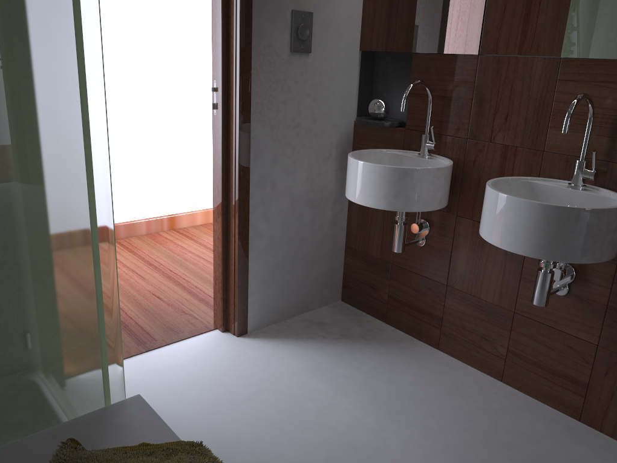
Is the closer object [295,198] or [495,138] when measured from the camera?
[495,138]

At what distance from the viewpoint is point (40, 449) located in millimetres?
1084

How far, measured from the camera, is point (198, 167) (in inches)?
154

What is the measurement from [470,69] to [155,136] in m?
2.27

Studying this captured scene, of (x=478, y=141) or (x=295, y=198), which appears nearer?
(x=478, y=141)

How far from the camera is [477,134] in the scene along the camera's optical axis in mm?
2098

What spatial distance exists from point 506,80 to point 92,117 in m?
1.51

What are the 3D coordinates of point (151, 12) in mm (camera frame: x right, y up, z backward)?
(-990, 1382, -3384)

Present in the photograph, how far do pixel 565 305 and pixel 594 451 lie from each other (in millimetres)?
497

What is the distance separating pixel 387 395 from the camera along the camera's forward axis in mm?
2081

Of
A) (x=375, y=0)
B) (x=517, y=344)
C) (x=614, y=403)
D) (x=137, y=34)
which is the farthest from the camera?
(x=137, y=34)

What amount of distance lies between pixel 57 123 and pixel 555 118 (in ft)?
5.21

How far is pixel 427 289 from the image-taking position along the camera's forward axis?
2.41 meters

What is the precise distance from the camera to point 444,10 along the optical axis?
211 cm

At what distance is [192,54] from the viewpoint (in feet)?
11.9

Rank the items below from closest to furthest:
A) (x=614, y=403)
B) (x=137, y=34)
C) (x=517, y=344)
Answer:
(x=614, y=403) → (x=517, y=344) → (x=137, y=34)

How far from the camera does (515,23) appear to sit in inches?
75.3

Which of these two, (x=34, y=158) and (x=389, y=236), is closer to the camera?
(x=34, y=158)

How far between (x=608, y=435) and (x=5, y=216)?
6.60ft

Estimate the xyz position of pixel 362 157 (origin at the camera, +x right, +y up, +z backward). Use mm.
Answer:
(230, 316, -2281)

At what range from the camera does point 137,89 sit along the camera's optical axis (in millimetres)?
3455

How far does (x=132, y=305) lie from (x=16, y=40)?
1938 mm

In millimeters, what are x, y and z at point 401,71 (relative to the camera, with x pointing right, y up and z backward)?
(429, 733, -2463)
